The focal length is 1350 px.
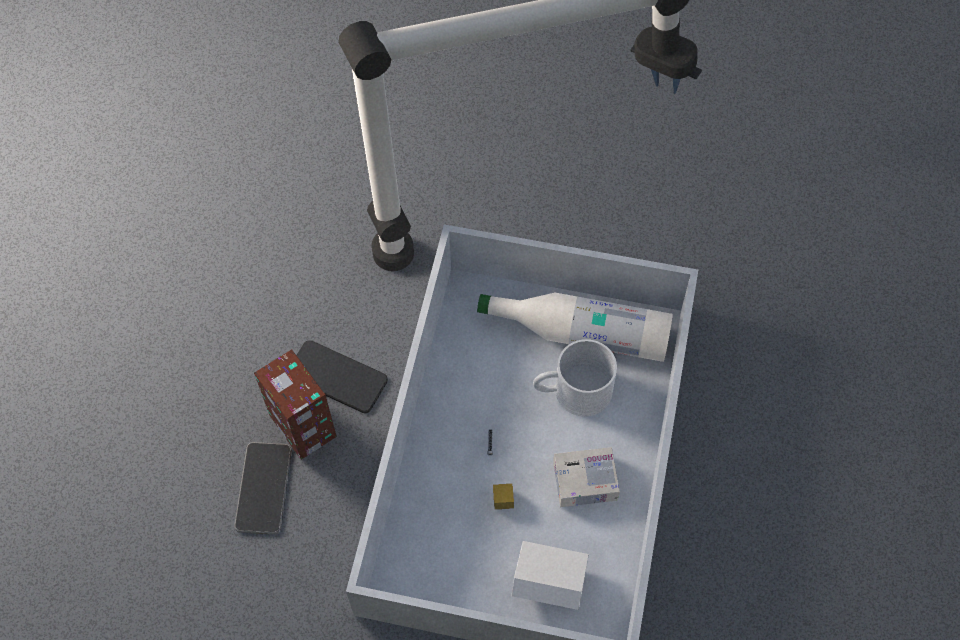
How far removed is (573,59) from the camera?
2415 mm

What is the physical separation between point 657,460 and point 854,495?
0.30 metres

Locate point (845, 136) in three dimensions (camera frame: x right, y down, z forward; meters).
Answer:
(0.630, -0.316, 2.331)

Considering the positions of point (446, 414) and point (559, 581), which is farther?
point (446, 414)

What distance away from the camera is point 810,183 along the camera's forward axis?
90.04 inches

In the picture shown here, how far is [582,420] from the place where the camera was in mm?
2085

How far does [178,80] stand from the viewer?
7.884ft

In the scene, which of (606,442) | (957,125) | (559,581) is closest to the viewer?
(559,581)

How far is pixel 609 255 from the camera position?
6.845 feet

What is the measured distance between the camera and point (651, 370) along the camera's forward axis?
6.967ft

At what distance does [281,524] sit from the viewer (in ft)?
6.60

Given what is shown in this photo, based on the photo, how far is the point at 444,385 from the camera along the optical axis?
211.5 centimetres

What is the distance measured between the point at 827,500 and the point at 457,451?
1.836ft

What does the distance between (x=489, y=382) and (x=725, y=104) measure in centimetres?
67.7

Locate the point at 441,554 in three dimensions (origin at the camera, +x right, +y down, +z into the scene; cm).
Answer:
(-5.7, 34.4, 198.7)

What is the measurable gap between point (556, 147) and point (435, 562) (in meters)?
0.76

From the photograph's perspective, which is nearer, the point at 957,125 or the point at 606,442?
the point at 606,442
